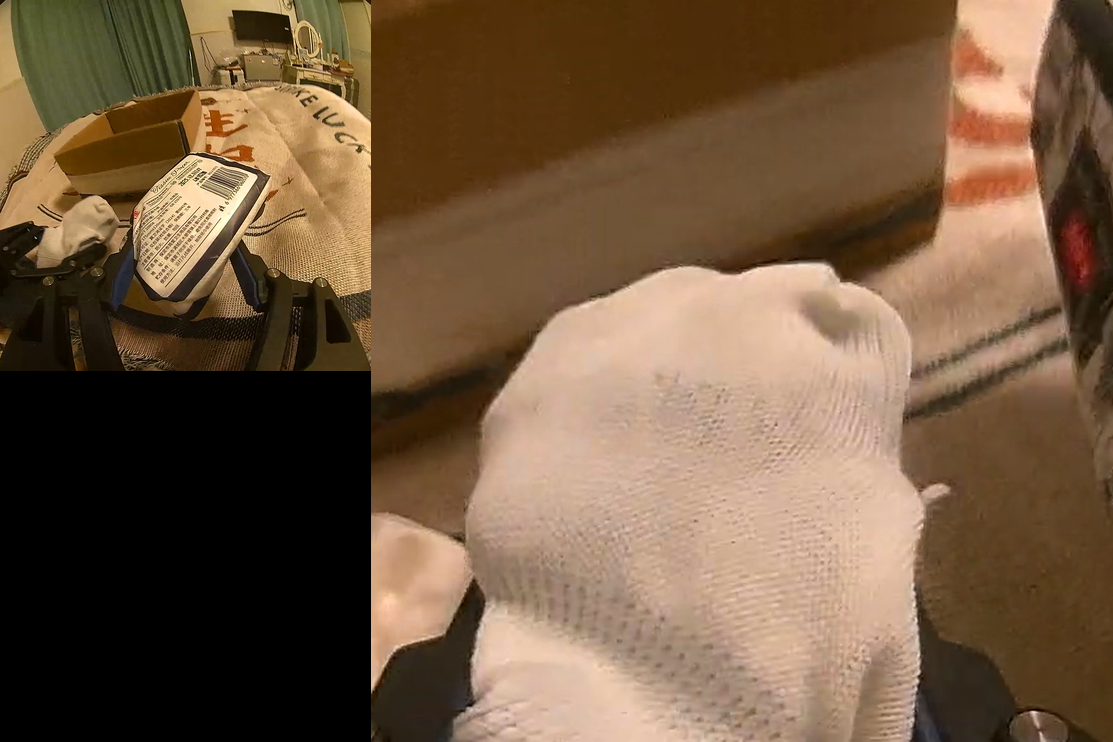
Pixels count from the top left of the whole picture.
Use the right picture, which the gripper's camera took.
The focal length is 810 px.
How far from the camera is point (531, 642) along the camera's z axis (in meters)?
0.088

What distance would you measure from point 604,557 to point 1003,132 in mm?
245

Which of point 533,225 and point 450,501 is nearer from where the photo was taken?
point 533,225

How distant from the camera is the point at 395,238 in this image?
0.500 ft

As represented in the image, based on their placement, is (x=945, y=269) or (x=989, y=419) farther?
(x=945, y=269)

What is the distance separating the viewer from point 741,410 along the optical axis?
3.93 inches

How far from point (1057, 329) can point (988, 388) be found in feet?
0.102

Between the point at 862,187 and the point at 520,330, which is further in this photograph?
the point at 862,187

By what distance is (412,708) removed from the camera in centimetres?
8.1

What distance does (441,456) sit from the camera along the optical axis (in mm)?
195

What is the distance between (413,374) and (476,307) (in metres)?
0.023

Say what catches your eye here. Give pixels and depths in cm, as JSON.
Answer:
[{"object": "white sock", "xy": [694, 617], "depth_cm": 8.7}, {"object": "open cardboard box", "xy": [500, 107], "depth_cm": 14.5}]

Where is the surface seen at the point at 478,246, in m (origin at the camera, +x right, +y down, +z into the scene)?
(-0.055, -0.027, 0.163)

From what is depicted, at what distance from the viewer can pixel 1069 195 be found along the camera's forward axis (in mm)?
144

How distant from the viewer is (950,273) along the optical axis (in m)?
0.225

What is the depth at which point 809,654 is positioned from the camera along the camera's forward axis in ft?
0.284

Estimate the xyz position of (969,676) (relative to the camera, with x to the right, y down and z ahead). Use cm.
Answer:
(2.8, 3.7, 9.1)

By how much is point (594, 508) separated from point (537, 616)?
0.015 meters
